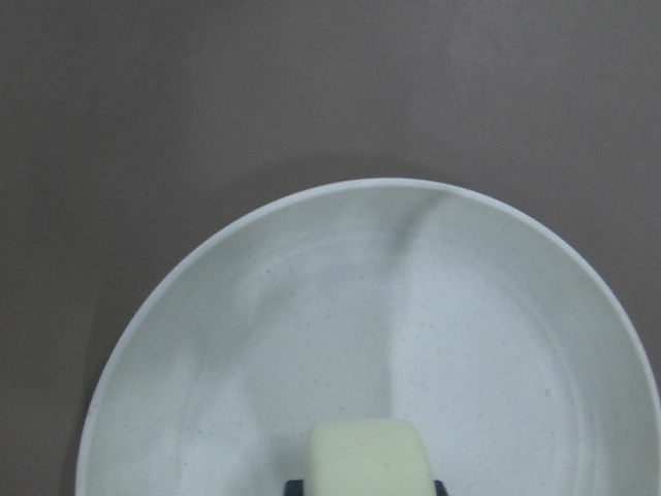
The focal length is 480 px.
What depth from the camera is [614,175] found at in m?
0.200

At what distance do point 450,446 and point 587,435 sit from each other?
2.06 inches

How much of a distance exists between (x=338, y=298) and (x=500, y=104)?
4.03 inches

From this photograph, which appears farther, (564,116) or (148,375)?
(564,116)

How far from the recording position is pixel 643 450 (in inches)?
6.81

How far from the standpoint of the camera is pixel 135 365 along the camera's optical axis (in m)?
0.152

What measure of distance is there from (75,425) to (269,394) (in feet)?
0.226

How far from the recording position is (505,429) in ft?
0.614

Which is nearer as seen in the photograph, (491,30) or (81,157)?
(81,157)

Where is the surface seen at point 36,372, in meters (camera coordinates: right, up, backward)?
(-0.103, -0.043, -0.168)

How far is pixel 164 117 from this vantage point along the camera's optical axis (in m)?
0.178

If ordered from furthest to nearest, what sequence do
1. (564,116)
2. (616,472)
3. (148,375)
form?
(564,116) > (616,472) > (148,375)

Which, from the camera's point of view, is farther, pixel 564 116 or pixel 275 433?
pixel 564 116

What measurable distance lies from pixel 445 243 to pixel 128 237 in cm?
11.6

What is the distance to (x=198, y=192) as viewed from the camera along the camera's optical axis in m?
0.178

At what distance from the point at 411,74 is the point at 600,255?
0.107 metres

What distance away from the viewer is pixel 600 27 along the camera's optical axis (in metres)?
0.202

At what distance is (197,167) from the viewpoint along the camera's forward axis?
178mm

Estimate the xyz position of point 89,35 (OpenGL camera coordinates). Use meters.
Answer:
(-0.088, 0.079, -0.175)

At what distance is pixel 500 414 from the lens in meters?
0.187

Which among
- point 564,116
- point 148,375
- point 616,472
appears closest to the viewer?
point 148,375

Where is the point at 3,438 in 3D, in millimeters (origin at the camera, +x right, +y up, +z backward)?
(-114, -66, -167)

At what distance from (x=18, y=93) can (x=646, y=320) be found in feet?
0.853
